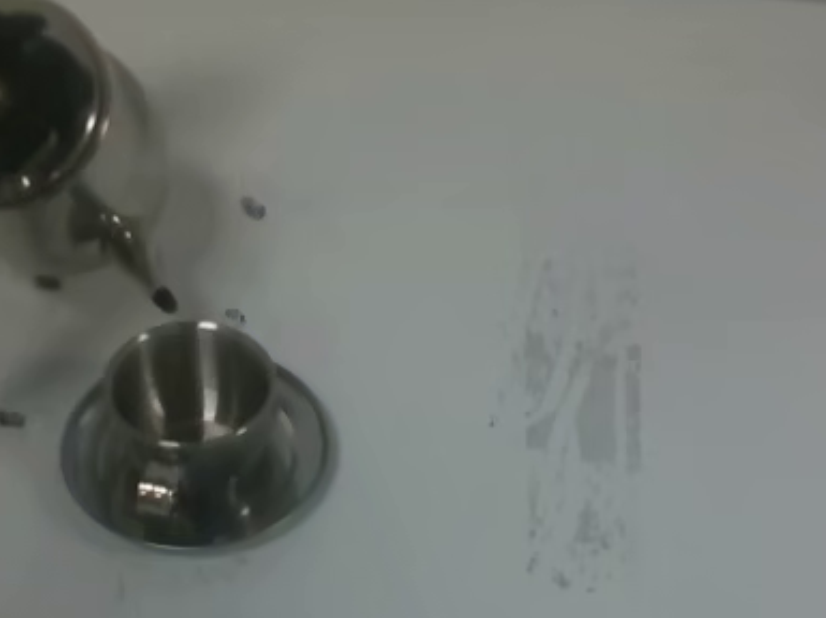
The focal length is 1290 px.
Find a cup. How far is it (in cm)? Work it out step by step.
Location: (192, 385)
Endpoints: (189, 322), (189, 520)
Apparent size = 520 - 322 = 198 px
True size ~ 7.2 cm
Distance = focal length * true size / apparent size = 1290 * 7.2 / 198 = 46.9 cm
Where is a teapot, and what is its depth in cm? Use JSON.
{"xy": [24, 134], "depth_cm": 38.5}
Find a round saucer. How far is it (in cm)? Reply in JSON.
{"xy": [288, 475], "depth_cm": 45.2}
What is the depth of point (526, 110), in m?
0.616
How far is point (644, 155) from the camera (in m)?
0.597
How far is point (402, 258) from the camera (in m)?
0.544
